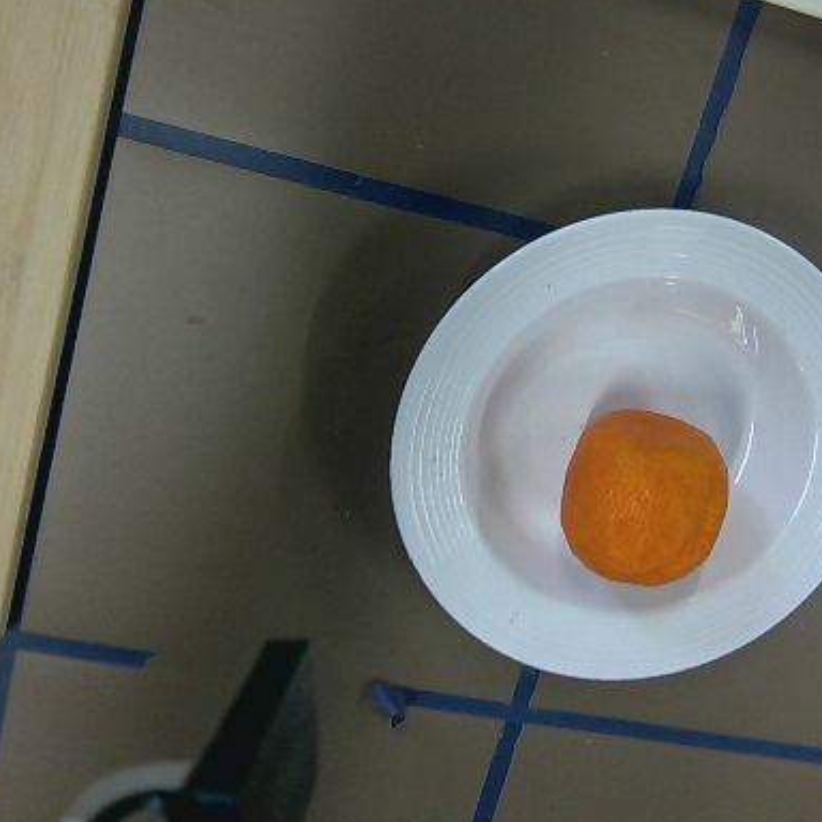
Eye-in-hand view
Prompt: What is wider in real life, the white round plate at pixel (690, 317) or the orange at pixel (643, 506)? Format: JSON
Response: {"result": "white round plate"}

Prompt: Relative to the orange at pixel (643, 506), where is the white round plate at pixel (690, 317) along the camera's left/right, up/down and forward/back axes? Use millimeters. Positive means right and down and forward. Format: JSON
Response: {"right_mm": 25, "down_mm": -77, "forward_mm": 36}

